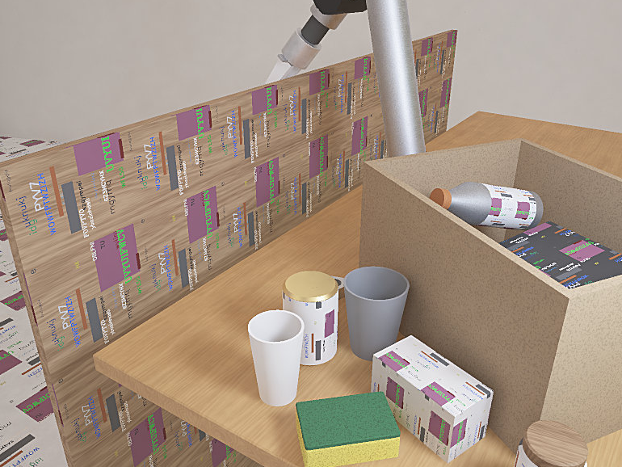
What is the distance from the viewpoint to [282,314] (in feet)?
2.333

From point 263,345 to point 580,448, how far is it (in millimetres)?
336

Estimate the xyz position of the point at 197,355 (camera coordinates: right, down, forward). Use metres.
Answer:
(-0.157, 0.168, 0.797)

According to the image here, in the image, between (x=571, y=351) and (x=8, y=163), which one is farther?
(x=8, y=163)

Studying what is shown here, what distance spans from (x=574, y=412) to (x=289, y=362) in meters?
0.317

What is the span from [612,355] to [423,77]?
1319 millimetres

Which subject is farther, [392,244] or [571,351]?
[392,244]

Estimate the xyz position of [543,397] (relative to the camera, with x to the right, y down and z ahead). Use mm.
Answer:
(236, 167, 583)

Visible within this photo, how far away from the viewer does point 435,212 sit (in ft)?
2.302

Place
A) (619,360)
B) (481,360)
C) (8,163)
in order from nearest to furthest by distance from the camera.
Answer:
(619,360) < (481,360) < (8,163)

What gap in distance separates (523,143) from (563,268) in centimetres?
27.7

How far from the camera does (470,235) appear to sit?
0.646 meters

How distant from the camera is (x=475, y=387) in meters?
0.638

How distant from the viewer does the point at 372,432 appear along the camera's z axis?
0.623 meters

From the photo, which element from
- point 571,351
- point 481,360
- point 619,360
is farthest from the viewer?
point 481,360

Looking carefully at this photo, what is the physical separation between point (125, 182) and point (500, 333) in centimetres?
60.1

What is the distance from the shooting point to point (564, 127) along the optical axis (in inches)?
70.25

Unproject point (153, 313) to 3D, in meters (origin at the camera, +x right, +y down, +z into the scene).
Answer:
(-0.282, 0.144, 1.037)

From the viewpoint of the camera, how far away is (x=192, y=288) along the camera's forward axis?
1108 mm

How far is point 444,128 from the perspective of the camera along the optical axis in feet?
6.681

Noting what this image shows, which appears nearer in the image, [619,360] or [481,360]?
[619,360]

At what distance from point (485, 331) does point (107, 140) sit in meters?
0.596

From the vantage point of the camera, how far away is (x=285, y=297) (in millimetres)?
743
